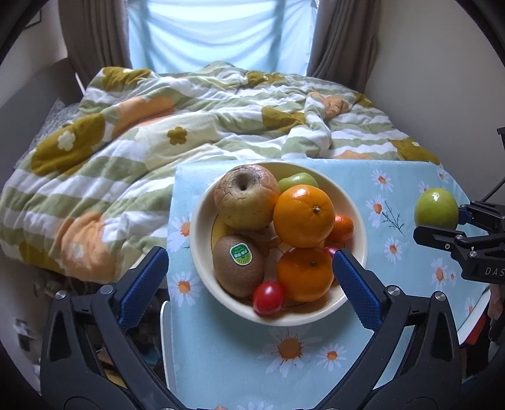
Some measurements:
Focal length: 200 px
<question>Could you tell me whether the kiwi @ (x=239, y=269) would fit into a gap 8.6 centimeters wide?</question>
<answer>yes</answer>
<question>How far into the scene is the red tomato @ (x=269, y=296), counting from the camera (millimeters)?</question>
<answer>147</answer>
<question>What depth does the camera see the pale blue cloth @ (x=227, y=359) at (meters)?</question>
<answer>0.140</answer>
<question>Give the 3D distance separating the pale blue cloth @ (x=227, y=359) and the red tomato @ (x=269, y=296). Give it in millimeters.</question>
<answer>89</answer>
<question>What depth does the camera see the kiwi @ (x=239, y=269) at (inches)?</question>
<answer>6.4</answer>
